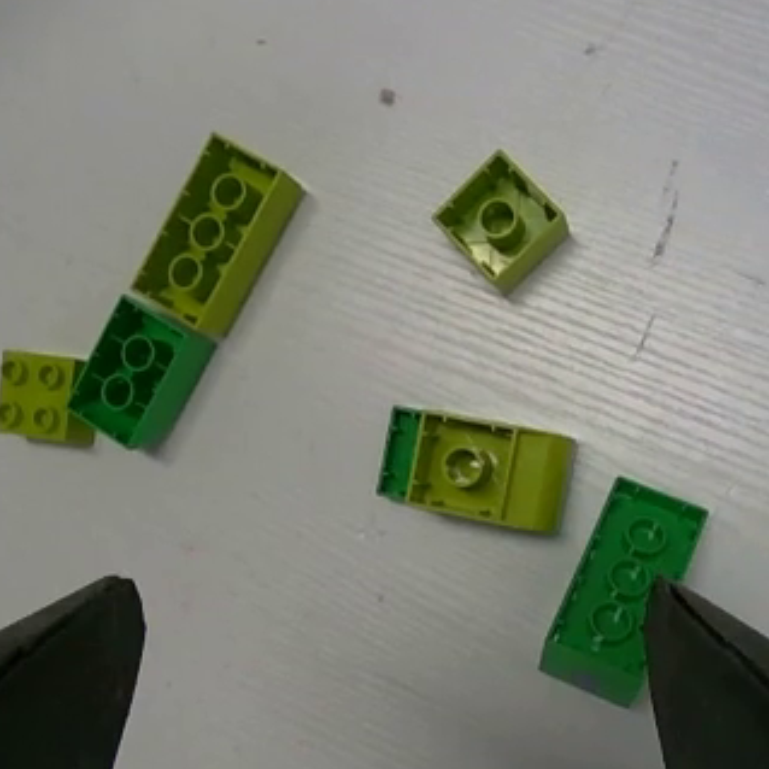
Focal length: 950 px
Is the width of the bright green lego located at (220, 235) too great for fingers that open to 60 mm? Answer: no
Where is the yellow-green lego located at (32, 379) vertically in the frame compared to the bright green lego located at (220, 235), up or down? Answer: down
So in this shot, is the bright green lego located at (220, 235) right or left of the yellow-green lego located at (32, 379)? Answer: right
